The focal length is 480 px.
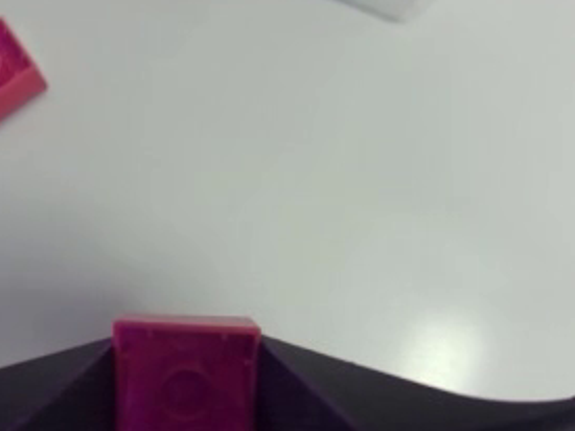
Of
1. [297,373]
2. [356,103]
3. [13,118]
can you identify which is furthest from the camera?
[356,103]

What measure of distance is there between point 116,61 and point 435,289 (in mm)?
158

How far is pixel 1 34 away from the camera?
15.1 cm

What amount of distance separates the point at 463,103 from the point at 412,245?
0.239 ft

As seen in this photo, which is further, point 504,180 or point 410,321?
point 504,180

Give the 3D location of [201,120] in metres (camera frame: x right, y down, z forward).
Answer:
(-0.032, -0.037, 0.178)

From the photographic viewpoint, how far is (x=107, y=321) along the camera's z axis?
6.14 inches

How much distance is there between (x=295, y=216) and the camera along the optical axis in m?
0.178

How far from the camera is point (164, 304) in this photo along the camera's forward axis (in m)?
0.162

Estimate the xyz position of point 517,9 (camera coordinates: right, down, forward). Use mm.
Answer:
(135, -114, 230)

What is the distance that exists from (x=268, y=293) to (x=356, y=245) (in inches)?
1.51

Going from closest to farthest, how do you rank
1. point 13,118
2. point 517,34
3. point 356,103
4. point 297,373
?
point 297,373 < point 13,118 < point 356,103 < point 517,34

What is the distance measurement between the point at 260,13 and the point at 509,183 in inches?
5.26

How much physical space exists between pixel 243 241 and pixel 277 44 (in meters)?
0.084

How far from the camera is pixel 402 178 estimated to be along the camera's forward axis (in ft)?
0.625

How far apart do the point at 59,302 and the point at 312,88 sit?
0.129 m

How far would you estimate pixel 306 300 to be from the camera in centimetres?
17.2

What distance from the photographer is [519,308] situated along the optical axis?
0.192 metres

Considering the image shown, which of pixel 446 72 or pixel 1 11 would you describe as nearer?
pixel 1 11

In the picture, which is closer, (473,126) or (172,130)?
(172,130)

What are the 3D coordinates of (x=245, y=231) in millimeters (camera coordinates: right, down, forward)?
(-15, 6, 173)

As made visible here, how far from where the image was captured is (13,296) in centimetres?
15.0

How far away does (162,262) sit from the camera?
0.539 feet
